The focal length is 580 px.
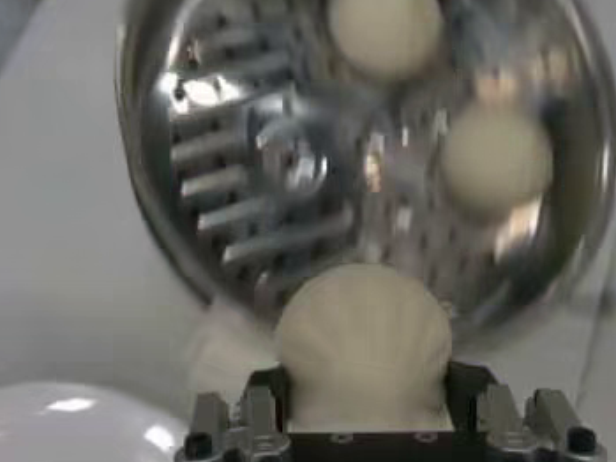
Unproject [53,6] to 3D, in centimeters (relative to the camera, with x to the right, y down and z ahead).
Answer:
(-21.9, -19.4, 51.9)

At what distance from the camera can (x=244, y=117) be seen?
1.243ft

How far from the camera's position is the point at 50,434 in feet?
1.448

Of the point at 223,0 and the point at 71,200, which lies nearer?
the point at 223,0

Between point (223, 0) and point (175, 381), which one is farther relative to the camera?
point (175, 381)

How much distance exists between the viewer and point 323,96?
39.3 cm

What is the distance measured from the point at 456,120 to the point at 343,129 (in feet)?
0.250

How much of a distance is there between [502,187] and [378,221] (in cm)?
8.2

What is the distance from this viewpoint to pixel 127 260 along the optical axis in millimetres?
488

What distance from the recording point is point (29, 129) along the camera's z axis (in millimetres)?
494

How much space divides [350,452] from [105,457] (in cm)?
35.3

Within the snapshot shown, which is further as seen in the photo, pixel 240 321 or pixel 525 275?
pixel 525 275

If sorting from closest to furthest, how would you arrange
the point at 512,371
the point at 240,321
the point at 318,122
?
1. the point at 240,321
2. the point at 318,122
3. the point at 512,371

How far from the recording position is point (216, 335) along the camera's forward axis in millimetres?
298

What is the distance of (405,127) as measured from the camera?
0.398 metres

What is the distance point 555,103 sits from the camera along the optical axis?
384 millimetres

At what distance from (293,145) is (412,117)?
0.086m

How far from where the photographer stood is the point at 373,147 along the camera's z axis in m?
0.392

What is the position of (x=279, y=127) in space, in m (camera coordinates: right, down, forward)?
(-0.018, -0.067, 0.383)

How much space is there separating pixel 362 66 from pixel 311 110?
4.5cm

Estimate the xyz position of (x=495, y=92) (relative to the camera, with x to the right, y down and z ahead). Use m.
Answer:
(0.135, -0.099, 0.412)

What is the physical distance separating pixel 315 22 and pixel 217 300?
21.1 cm

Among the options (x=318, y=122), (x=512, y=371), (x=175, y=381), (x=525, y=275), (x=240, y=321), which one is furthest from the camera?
(x=512, y=371)
